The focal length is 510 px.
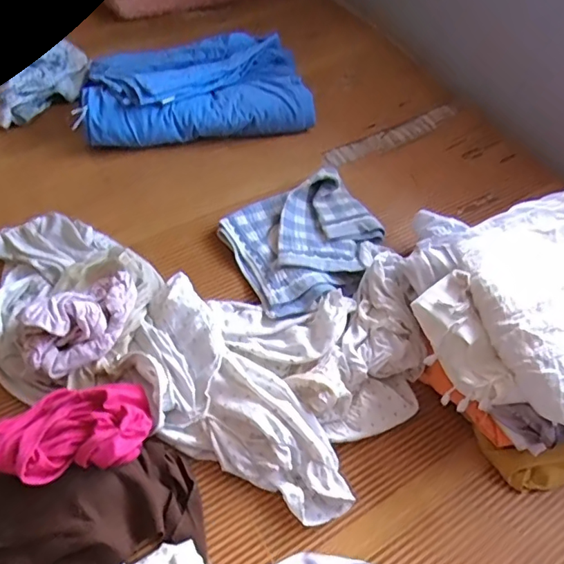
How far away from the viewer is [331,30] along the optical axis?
1.32 meters

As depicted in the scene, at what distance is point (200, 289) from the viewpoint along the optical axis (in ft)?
2.81

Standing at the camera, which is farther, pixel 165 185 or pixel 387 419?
pixel 165 185

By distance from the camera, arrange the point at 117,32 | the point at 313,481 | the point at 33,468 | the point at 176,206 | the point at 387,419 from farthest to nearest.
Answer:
1. the point at 117,32
2. the point at 176,206
3. the point at 387,419
4. the point at 313,481
5. the point at 33,468

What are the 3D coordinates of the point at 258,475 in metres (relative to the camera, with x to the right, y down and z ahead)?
(-0.029, 0.244, 0.644)

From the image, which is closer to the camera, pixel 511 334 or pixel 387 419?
pixel 511 334

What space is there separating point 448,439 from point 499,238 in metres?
0.29

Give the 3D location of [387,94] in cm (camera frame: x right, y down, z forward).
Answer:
(25.0, -44.5, 121.7)

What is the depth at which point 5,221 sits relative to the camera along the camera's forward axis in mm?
933

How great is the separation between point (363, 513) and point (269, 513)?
4.54 inches

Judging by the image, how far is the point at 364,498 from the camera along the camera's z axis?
0.64 meters

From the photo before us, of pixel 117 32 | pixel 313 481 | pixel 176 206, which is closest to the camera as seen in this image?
pixel 313 481

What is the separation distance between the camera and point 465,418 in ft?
2.35

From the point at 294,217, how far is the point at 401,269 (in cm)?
23.3

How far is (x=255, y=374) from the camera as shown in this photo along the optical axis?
701 millimetres

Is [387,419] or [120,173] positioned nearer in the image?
[387,419]

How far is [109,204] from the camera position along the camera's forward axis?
97.8 centimetres

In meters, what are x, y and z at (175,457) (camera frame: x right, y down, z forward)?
(-0.137, 0.226, 0.659)

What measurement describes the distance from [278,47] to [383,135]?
13.41 inches

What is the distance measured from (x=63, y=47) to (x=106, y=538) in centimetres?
107.8

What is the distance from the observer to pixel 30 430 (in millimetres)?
594

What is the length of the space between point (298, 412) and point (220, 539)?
175mm

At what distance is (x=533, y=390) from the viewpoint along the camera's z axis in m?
0.60
